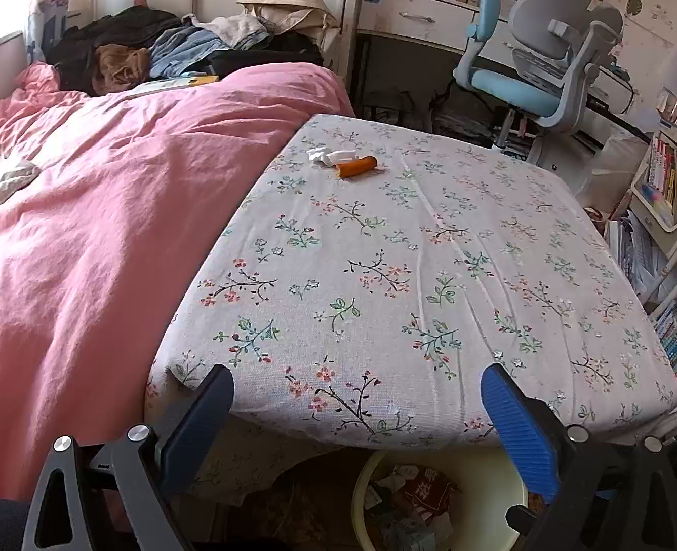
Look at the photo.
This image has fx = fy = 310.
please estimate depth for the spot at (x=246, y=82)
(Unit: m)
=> 0.511 meters.
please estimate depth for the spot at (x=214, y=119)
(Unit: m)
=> 0.373 meters.
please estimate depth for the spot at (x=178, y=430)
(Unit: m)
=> 0.071 meters.
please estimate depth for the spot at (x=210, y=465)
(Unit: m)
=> 0.228 meters.
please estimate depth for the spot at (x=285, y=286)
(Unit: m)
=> 0.235 meters.
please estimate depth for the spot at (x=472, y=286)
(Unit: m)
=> 0.259 meters.
